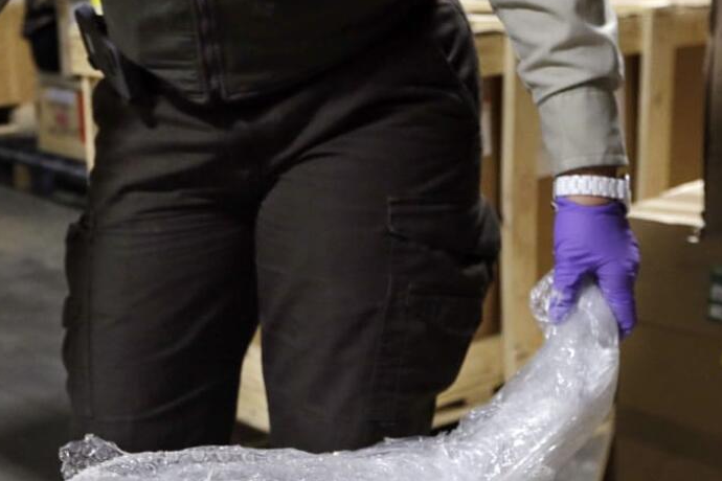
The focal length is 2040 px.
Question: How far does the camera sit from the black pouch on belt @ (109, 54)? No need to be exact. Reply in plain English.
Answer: I'd estimate 224 centimeters.

